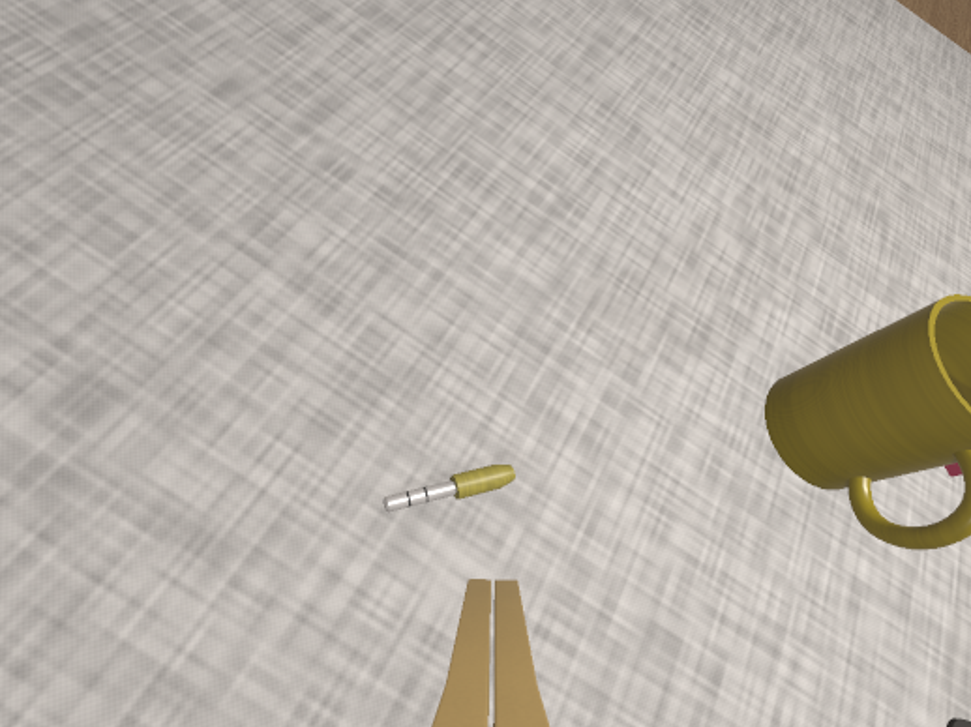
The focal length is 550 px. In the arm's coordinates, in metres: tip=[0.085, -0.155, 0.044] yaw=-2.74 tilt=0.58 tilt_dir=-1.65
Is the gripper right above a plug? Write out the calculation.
Plug: pixel (454, 488)
Where the gripper would land: (421, 596)
Error right in the picture: about 0.009 m
Error up in the picture: about 0.043 m
Picture right, in the arm's axes = (cos(yaw), sin(yaw)) = (cos(-2.74), sin(-2.74)) = (-0.920, -0.391)
Picture up, in the arm's axes = (-sin(yaw), cos(yaw)) = (0.391, -0.920)
Move = error right * picture right + error up * picture up = 0.009 * (-0.920, -0.391) + 0.043 * (0.391, -0.920) = (0.009, -0.043) m
Target = tip + move = (0.085, -0.155) + (0.009, -0.043) = (0.094, -0.198) m
Length of the move = sqrt(0.009^2 + (-0.043)^2) = 0.044 m
Lined up (within 0.02 m)? 0.044 >= 0.02, so no
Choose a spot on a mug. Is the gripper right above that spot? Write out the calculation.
Mug: pixel (915, 413)
Where the gripper would land: (421, 596)
Error right in the picture: about 0.191 m
Error up in the picture: about 0.074 m
Picture right, in the arm's axes = (cos(yaw), sin(yaw)) = (cos(-2.74), sin(-2.74)) = (-0.920, -0.391)
Picture up, in the arm's axes = (-sin(yaw), cos(yaw)) = (0.391, -0.920)
Move = error right * picture right + error up * picture up = 0.191 * (-0.920, -0.391) + 0.074 * (0.391, -0.920) = (-0.147, -0.143) m
Target = tip + move = (0.085, -0.155) + (-0.147, -0.143) = (-0.062, -0.298) m
Length of the move = sqrt((-0.147)^2 + (-0.143)^2) = 0.205 m
Lined up (within 0.02 m)? 0.205 >= 0.02, so no
